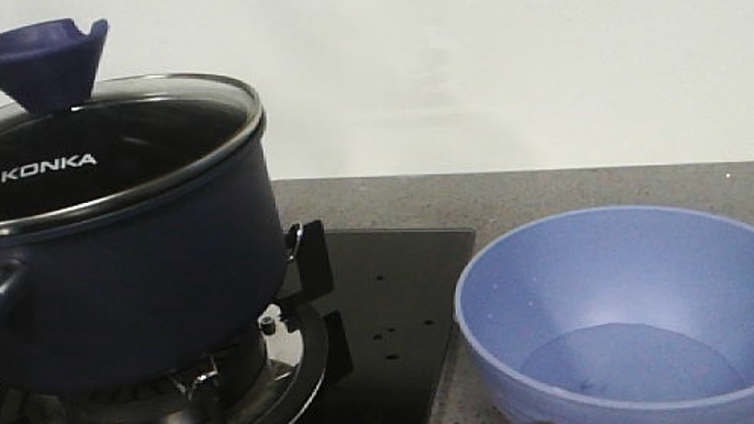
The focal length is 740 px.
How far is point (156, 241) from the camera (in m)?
0.288
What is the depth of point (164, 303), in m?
0.301
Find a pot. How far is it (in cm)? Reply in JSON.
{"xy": [94, 238], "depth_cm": 27.8}
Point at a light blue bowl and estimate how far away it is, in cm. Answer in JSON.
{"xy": [662, 332], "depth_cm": 37.9}
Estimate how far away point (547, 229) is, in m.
0.379
